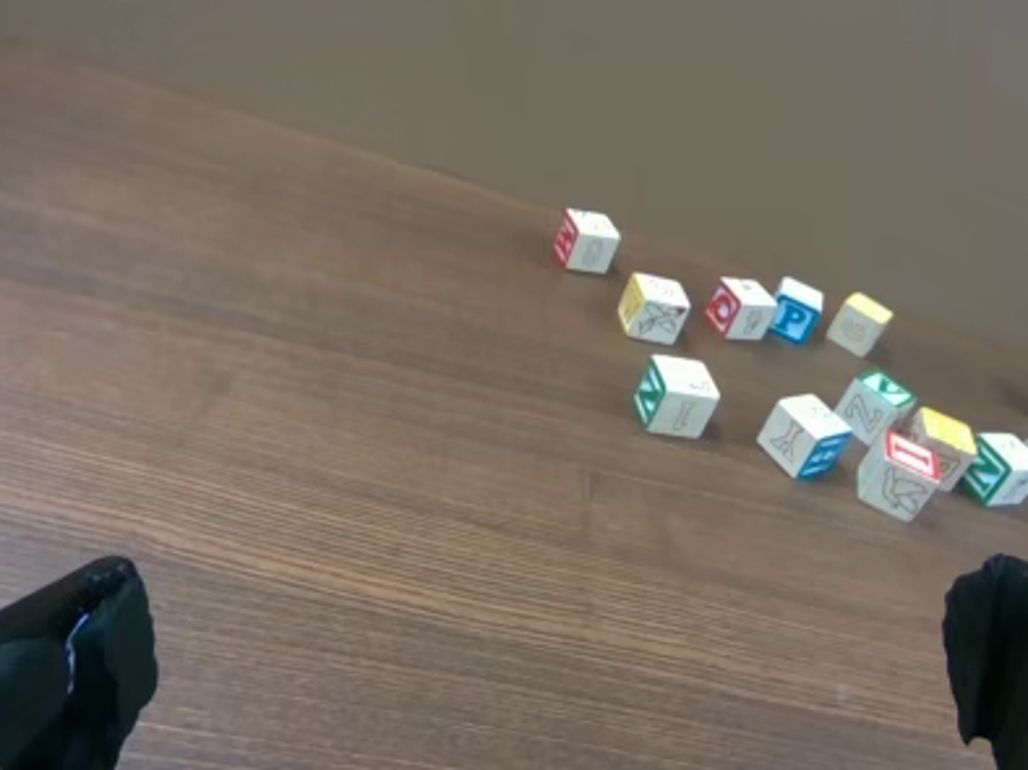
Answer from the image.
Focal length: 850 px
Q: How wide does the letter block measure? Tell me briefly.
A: I'd say 4.6 cm.
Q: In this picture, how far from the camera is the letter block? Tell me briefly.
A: It's 42.9 cm away.
